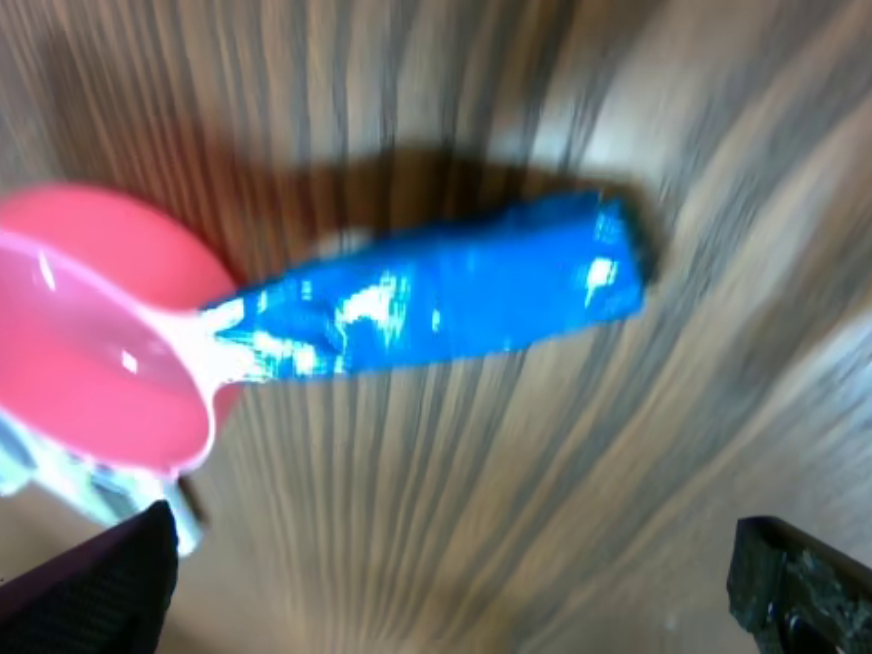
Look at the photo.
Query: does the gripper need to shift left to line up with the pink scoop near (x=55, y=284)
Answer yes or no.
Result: yes
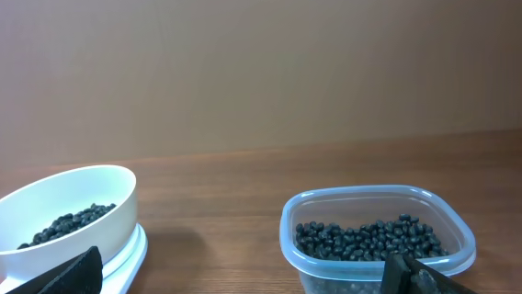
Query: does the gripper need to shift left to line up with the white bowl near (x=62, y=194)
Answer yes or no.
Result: yes
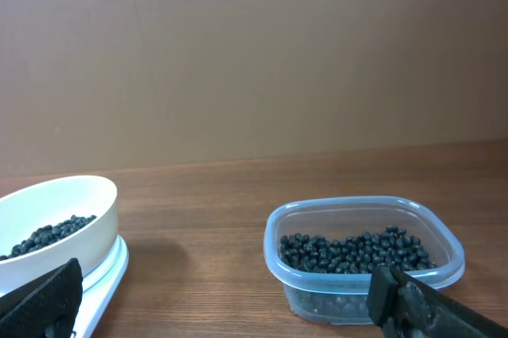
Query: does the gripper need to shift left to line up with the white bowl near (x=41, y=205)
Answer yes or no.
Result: yes
